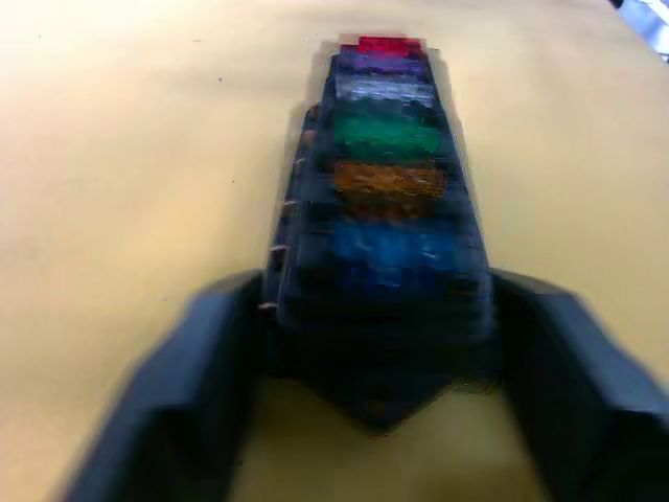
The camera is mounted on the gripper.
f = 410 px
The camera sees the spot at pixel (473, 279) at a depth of 7 centimeters.
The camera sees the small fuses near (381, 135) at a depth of 10 centimeters.
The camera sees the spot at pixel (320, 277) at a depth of 7 centimeters.
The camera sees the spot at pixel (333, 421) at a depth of 8 centimeters.
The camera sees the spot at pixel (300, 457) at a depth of 8 centimeters.
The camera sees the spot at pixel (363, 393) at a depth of 8 centimeters.
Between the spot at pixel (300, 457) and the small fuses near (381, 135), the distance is 8 centimeters.
